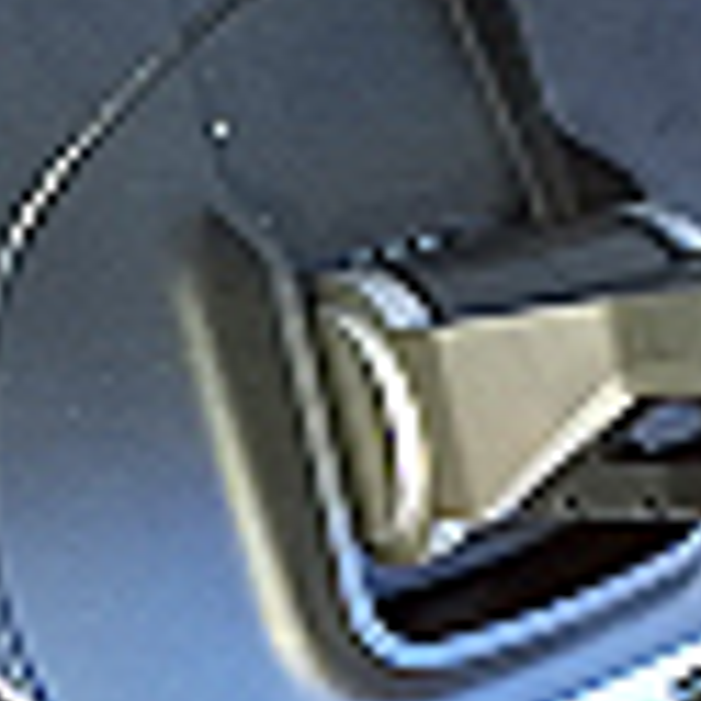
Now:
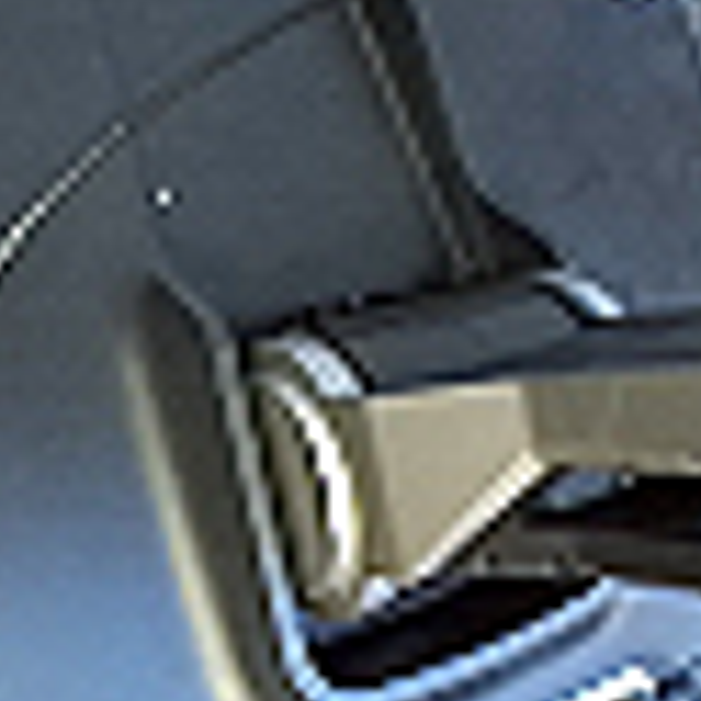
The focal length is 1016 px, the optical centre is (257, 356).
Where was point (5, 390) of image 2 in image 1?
[57, 322]
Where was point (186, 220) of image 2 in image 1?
[243, 152]
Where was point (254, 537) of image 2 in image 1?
[318, 483]
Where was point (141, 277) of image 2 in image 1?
[197, 209]
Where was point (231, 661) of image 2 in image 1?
[292, 609]
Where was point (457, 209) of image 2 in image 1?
[535, 142]
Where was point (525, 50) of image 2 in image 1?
out of view
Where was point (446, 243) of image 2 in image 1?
[523, 180]
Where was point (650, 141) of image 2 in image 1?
out of view
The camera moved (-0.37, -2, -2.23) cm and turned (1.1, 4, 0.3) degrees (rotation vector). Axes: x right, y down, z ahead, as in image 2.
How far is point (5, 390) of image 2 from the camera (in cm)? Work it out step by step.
Match in image 1: (57, 322)
Lens distortion: small
Corrected for the turn = (57, 322) rotated by (-1.1, -4, -0.3) degrees = (-18, 342)
Shift in y = 342 − 390 = -48 px
Pixels from centre = 342 − 356 = -14 px
Depth = (focal length × move down − pixels from centre × move ahead) ÷ shift = (1016 × (-2) − (-14) × (-2.23)) ÷ (-48) = (-2032 − 31.22) ÷ (-48) = -2063.22 ÷ (-48) = 43.0 cm
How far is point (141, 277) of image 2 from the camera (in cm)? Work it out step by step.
Match in image 1: (197, 209)
Lens distortion: small
Corrected for the turn = (197, 209) rotated by (-1.1, -4, -0.3) degrees = (125, 228)
Shift in y = 228 − 277 = -49 px
Pixels from centre = 228 − 356 = -128 px
Depth = (focal length × move down − pixels from centre × move ahead) ÷ shift = (1016 × (-2) − (-128) × (-2.23)) ÷ (-49) = (-2032 − 285.44) ÷ (-49) = -2317.44 ÷ (-49) = 47.3 cm
